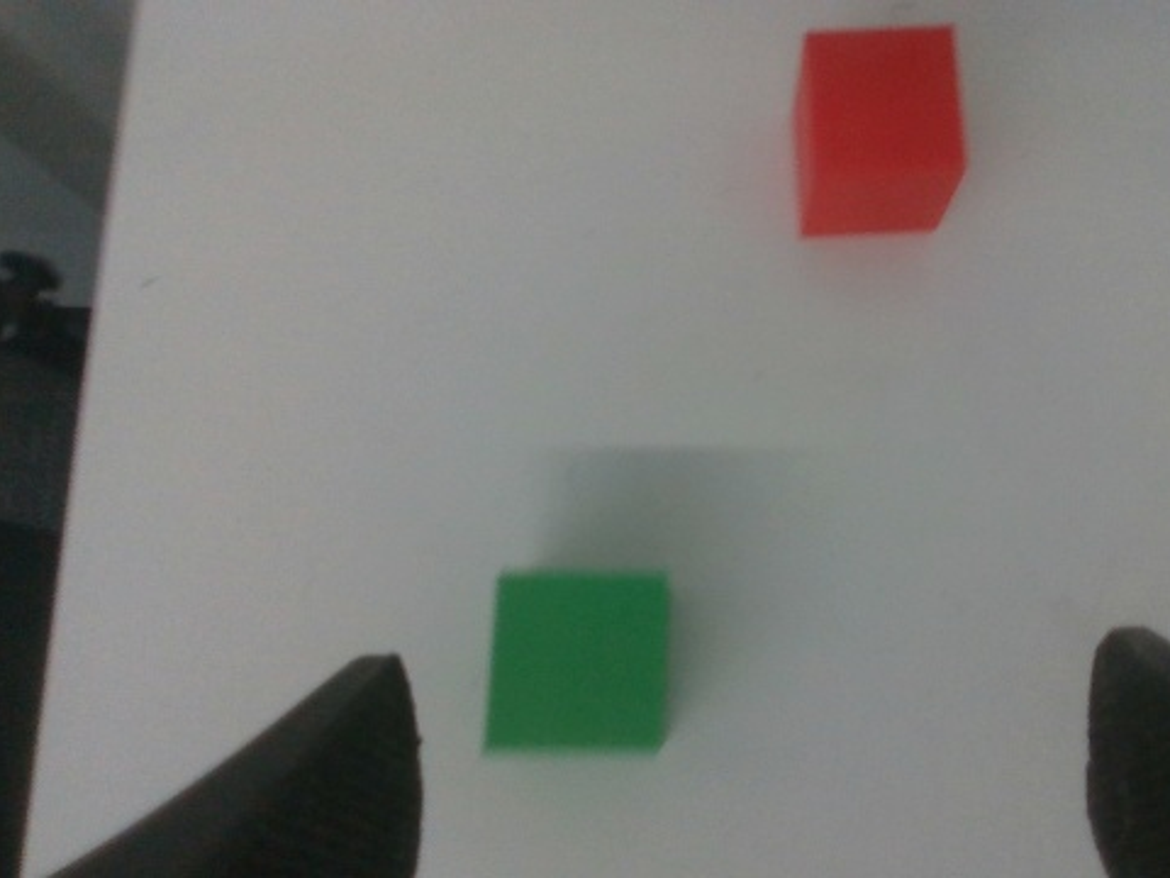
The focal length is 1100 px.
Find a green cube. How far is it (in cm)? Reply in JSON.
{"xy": [578, 659], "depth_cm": 31.2}
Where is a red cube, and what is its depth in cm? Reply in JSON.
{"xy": [878, 106], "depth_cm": 35.1}
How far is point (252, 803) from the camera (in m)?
0.085
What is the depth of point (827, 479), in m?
0.380
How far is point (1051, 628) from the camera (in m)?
0.363
